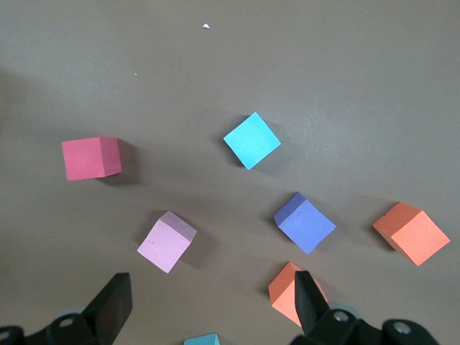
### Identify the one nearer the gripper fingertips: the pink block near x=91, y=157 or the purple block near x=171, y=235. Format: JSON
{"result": "purple block"}

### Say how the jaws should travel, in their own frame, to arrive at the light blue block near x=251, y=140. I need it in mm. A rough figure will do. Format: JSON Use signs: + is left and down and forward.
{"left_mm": -42, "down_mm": -79, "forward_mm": 242}

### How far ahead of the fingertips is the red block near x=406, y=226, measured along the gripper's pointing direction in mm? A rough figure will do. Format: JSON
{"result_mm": 226}

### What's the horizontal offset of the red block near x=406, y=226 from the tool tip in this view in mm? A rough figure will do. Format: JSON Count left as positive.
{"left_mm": -264}

